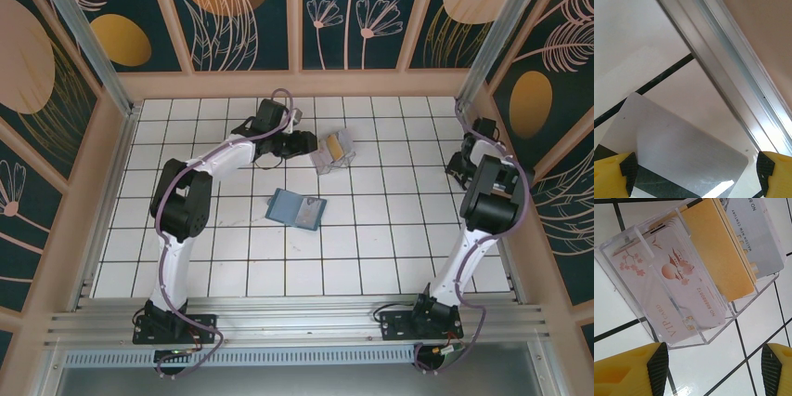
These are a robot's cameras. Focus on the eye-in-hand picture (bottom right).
According to the wrist camera, the gold card at (718, 248) sits relative to the claw's center line at 0.018 meters up.
Seen from the wrist camera, the gold card at (718, 248) is offset from the fingertips by 0.003 meters to the right.
